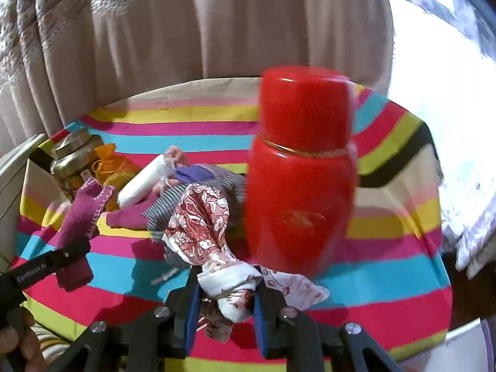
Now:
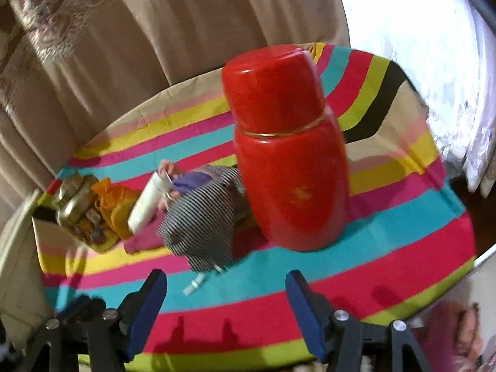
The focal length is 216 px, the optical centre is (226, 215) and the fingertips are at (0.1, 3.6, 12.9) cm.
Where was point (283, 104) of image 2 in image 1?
[312, 124]
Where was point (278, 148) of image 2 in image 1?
[292, 166]
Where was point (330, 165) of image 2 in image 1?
[336, 200]
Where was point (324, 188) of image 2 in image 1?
[324, 221]
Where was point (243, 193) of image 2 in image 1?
[241, 202]
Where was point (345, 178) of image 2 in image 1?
[345, 219]
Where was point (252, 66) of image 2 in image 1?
[293, 78]
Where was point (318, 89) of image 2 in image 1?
[348, 122]
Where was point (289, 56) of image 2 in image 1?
[332, 80]
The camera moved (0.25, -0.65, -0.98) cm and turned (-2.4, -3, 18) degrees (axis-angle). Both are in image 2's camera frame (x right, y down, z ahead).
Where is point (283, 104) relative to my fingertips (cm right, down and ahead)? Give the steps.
Same point in image 1: (312, 124)
Lens distortion: significant, but it mostly cancels in the depth
Corrected for the turn = (312, 124) rotated by (2.4, 3, -18) degrees = (292, 86)
Disparity in y = 86 - 104 = -18 px
Pixels from centre = 86 - 215 = -129 px
Depth = (focal length * move down - pixels from centre * move ahead) / disparity = (216 * (-0.65) - (-129) * (-0.98)) / (-18) = (-140.4 - 126.42) / (-18) = -266.82 / (-18) = 14.8 cm
Right of the camera: about 4.5 cm
Down from the camera: about -8.7 cm
From the fingertips = (right, down, depth) - fingertips = (4.5, -8.7, 14.8) - (0.1, 3.6, 12.9) = (4.4, -12.3, 1.9) cm
Between the fingers? no
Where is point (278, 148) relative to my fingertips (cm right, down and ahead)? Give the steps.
Same point in image 1: (292, 166)
Lens distortion: small
Corrected for the turn = (292, 166) rotated by (2.4, 3, -18) degrees = (285, 135)
Disparity in y = 135 - 148 = -13 px
Pixels from centre = 135 - 215 = -80 px
Depth = (focal length * move down - pixels from centre * move ahead) / disparity = (216 * (-0.65) - (-80) * (-0.98)) / (-13) = (-140.4 - 78.4) / (-13) = -218.8 / (-13) = 16.8 cm
Right of the camera: about 4.3 cm
Down from the camera: about -5.5 cm
From the fingertips = (right, down, depth) - fingertips = (4.3, -5.5, 16.8) - (0.1, 3.6, 12.9) = (4.2, -9.1, 3.9) cm
Between the fingers? no
